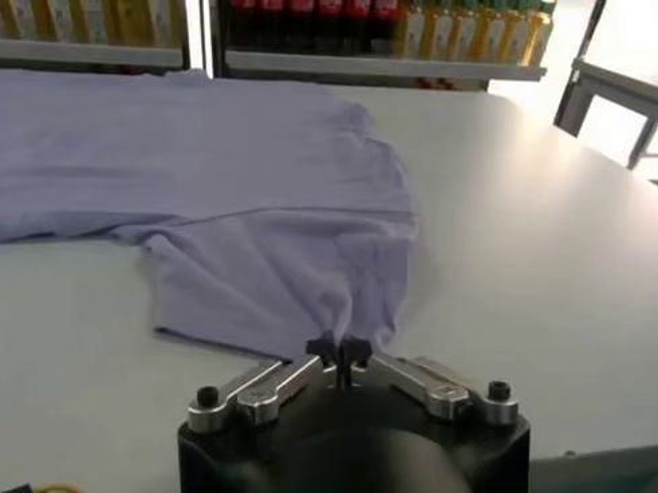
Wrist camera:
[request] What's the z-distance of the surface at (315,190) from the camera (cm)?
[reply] Roughly 37.4 cm.
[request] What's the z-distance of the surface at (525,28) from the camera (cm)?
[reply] Roughly 118.1 cm.
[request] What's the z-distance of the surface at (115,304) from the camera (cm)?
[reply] Roughly 24.6 cm.
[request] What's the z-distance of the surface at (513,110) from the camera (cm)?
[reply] Roughly 64.2 cm.
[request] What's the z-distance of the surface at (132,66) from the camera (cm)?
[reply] Roughly 122.1 cm.
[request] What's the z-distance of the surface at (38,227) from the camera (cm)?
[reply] Roughly 29.0 cm.
